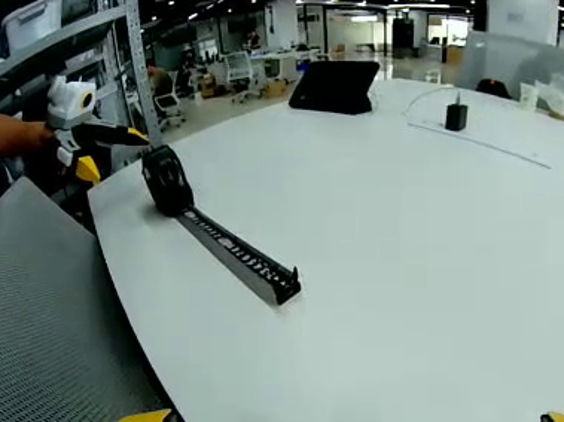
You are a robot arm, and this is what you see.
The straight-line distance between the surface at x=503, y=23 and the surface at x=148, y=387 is 589.4 cm.
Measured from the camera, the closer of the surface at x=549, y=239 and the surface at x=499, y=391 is the surface at x=499, y=391.
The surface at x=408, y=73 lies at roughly 443.0 cm from the camera.
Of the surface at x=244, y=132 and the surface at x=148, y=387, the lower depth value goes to the surface at x=148, y=387.
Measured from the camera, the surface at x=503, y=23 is 355.3 cm away.
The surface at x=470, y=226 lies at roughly 28.0 cm from the camera.
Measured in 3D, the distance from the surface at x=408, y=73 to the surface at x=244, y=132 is 474.8 cm.
